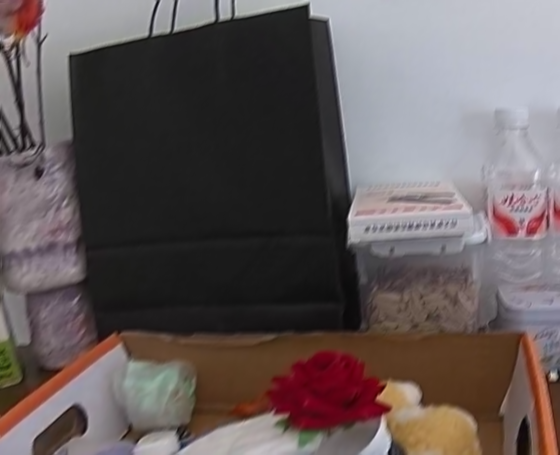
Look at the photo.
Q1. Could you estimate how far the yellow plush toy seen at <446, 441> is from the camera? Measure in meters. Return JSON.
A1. {"estimate_m": 0.313}

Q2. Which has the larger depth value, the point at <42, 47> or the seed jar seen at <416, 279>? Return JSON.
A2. {"estimate": "point at <42, 47>"}

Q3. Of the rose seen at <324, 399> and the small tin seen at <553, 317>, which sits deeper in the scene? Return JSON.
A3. {"estimate": "small tin"}

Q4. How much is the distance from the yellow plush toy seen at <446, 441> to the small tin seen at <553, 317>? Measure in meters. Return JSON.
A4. {"estimate_m": 0.225}

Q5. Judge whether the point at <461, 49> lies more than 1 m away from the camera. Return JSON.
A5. {"estimate": false}

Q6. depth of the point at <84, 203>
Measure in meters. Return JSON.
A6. {"estimate_m": 0.603}

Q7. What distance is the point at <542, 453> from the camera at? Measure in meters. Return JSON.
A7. {"estimate_m": 0.260}

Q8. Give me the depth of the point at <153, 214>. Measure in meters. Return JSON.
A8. {"estimate_m": 0.586}

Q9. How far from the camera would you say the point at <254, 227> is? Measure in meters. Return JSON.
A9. {"estimate_m": 0.561}

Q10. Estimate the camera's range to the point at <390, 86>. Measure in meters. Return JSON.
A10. {"estimate_m": 0.617}

